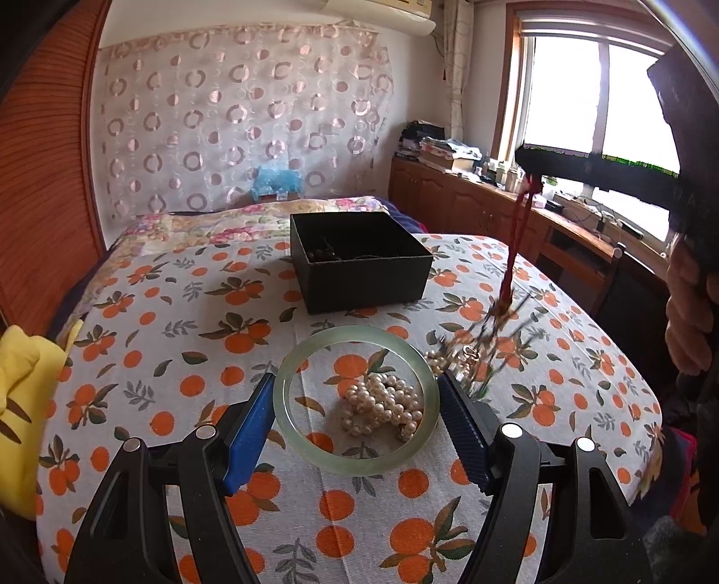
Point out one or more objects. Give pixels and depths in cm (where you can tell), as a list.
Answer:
- red cord (516, 237)
- orange-print cloth (179, 341): 21.3 cm
- black box (360, 266): 24.7 cm
- circle-patterned curtain (241, 117): 148.5 cm
- bright window (596, 90)

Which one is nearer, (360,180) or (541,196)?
(541,196)

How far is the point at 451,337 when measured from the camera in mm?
262

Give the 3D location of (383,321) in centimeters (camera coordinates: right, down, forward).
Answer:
(2.4, 1.5, 26.9)

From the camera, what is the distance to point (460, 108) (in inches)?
65.42

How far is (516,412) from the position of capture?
195mm

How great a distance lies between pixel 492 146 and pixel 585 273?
1234mm

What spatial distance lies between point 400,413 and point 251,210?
136.4 centimetres

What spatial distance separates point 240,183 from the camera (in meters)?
1.779

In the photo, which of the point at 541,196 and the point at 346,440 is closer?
the point at 346,440

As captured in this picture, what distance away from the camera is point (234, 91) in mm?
1335

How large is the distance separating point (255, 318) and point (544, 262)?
1.432 metres

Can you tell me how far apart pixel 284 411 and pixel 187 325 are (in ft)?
0.613

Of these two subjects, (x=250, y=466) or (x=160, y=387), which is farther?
(x=160, y=387)

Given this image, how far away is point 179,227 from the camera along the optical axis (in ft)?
3.523

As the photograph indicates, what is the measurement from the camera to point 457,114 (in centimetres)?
169.2

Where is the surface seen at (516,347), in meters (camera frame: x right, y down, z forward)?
(0.167, 0.044, 0.259)

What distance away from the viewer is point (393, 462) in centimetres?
9.6
